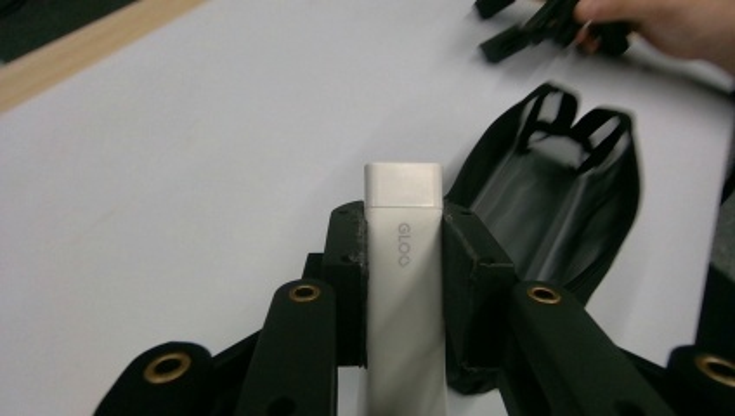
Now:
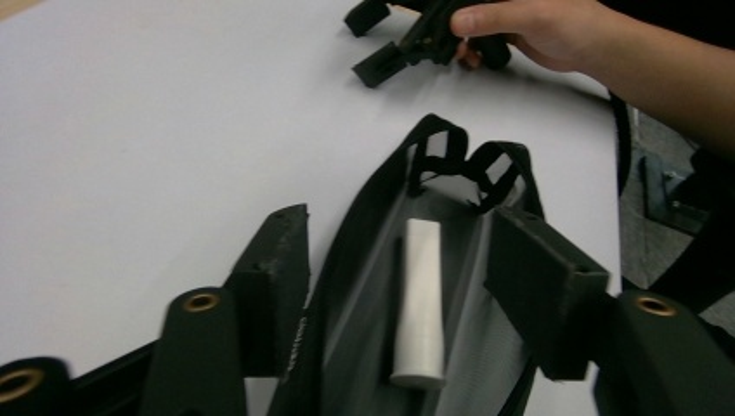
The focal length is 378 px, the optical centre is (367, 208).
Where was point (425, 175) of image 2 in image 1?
[534, 137]
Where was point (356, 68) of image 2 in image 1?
[481, 45]
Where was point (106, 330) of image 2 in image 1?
[287, 211]
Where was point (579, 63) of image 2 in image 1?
[704, 50]
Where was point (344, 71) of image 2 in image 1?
[469, 49]
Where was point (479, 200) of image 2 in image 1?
[580, 162]
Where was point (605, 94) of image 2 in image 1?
[727, 87]
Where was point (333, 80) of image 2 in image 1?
[459, 56]
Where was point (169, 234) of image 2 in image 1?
[328, 157]
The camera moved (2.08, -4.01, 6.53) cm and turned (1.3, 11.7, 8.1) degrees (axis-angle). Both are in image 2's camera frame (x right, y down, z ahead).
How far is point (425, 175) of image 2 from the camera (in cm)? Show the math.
In image 1: (534, 137)
Lens distortion: small
With the camera's turn undone = (534, 137) rotated by (-1.3, -11.7, -8.1) degrees = (438, 134)
Parallax in y = 134 − 175 = -41 px
Pixels from centre = 134 − 208 = -74 px
Depth = (focal length × move down − pixels from centre × move ahead) ÷ parallax = (378 × (-4.01) − (-74) × 6.53) ÷ (-41) = (-1515.78 − (-483.22)) ÷ (-41) = -1032.56 ÷ (-41) = 25.2 cm
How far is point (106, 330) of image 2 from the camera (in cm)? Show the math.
In image 1: (287, 211)
Lens distortion: small
With the camera's turn undone = (287, 211) rotated by (-1.3, -11.7, -8.1) degrees = (204, 238)
Parallax in x = 204 − 106 = 98 px
Pixels from centre = 204 − 367 = -163 px
Depth = (focal length × move right − pixels from centre × move ahead) ÷ parallax = (378 × 2.08 − (-163) × 6.53) ÷ 98 = (786.24 − (-1064.39)) ÷ 98 = 1850.63 ÷ 98 = 18.9 cm
